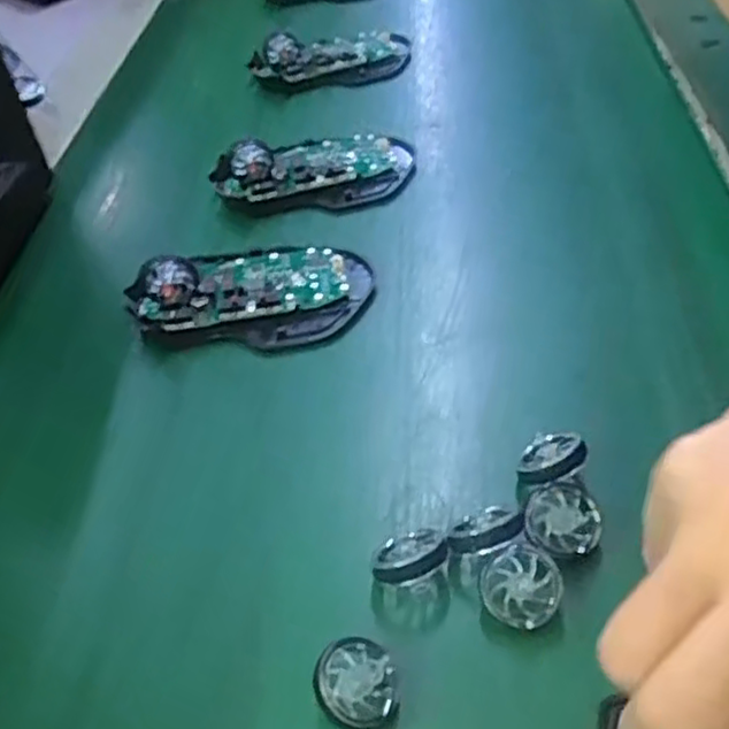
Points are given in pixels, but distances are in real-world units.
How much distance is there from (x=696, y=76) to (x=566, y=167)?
0.122 meters

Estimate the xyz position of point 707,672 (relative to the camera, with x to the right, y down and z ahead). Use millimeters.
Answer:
(69, 62, 156)

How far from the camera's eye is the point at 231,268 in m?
0.394

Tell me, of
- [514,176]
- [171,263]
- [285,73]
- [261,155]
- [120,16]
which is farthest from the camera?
[120,16]

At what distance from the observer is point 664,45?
0.566 meters

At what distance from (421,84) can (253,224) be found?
0.608ft

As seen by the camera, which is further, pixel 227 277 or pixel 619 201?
pixel 619 201

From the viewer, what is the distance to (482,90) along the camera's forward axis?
54.6 cm

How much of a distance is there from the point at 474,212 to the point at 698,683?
34.5 cm

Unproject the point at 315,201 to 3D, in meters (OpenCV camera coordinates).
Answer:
(-0.028, -0.093, 0.442)

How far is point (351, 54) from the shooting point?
0.570 meters

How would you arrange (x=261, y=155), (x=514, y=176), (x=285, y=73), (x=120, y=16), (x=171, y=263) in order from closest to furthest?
(x=171, y=263) < (x=261, y=155) < (x=514, y=176) < (x=285, y=73) < (x=120, y=16)

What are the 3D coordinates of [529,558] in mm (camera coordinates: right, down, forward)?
(54, 63, 253)

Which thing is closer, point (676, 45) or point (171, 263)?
point (171, 263)

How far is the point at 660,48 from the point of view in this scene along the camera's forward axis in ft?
1.849

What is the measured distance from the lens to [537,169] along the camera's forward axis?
1.623 ft

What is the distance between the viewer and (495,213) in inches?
18.74

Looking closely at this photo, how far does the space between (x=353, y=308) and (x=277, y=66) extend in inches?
10.76

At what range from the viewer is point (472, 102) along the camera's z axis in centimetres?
53.3

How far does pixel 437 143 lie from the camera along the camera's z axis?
0.493 meters

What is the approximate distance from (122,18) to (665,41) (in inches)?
19.44

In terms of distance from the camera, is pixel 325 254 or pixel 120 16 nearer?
pixel 325 254

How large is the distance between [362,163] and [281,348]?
0.154 meters
